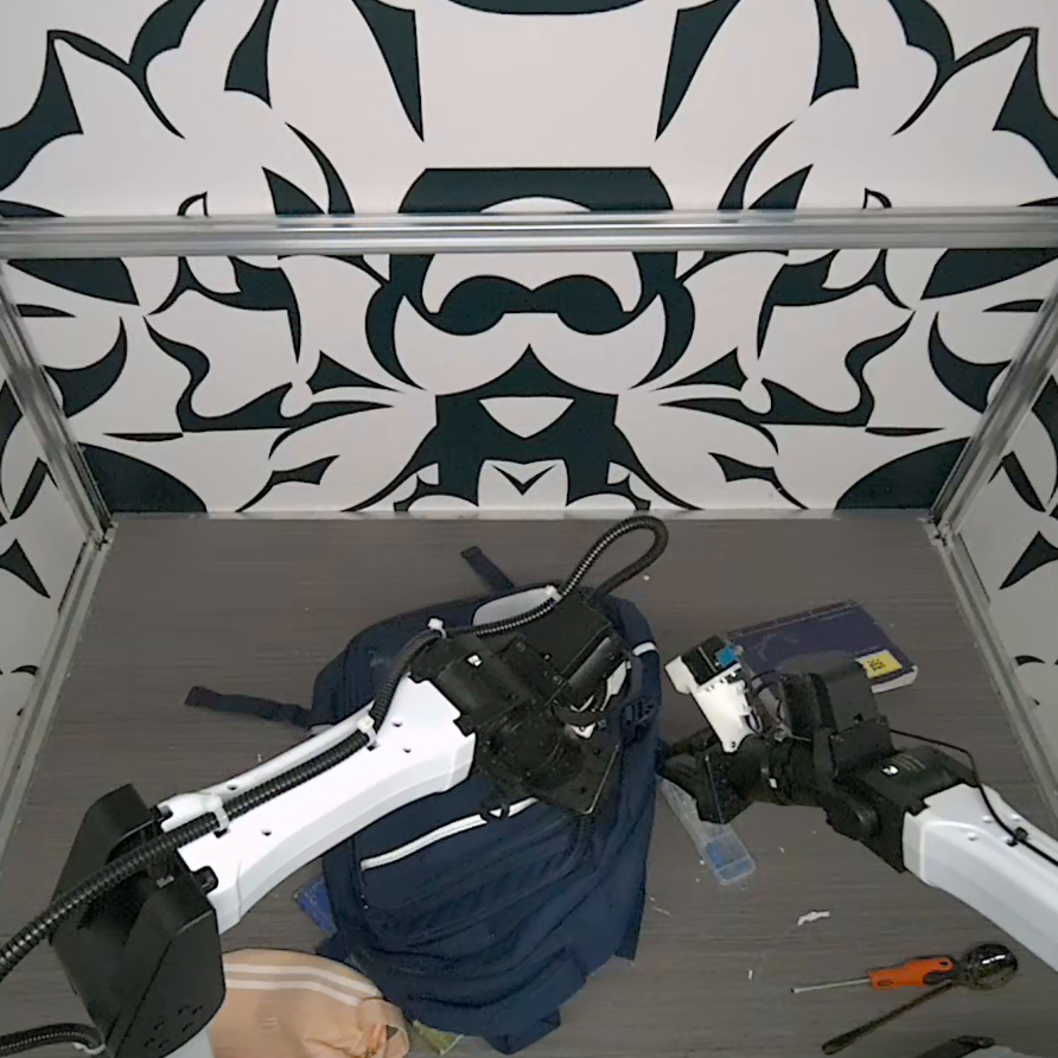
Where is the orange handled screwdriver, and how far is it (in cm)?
(891, 977), 83.9 cm
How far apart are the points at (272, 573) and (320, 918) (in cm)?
50.0
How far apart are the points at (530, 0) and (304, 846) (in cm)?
76.3
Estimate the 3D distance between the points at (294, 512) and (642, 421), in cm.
49.8
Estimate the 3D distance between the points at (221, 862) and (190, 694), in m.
0.64
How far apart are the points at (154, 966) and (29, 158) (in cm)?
85.2
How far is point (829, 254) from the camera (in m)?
1.00
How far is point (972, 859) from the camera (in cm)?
55.7
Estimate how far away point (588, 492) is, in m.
1.26
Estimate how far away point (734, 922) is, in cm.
88.4
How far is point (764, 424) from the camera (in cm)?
118.5
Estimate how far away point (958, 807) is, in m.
0.58
